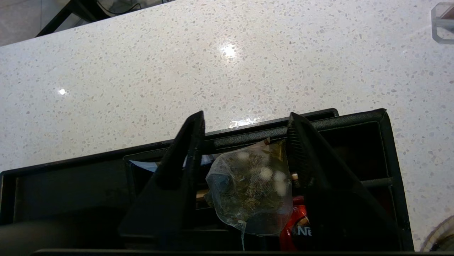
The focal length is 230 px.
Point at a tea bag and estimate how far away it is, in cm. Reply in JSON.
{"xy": [250, 188], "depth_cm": 12.2}
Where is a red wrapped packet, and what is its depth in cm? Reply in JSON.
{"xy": [296, 227], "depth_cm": 16.8}
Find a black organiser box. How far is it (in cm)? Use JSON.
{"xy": [354, 119], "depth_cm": 13.1}
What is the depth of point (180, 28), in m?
0.288
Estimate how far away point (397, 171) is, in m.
0.129
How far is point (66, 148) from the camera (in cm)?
26.8
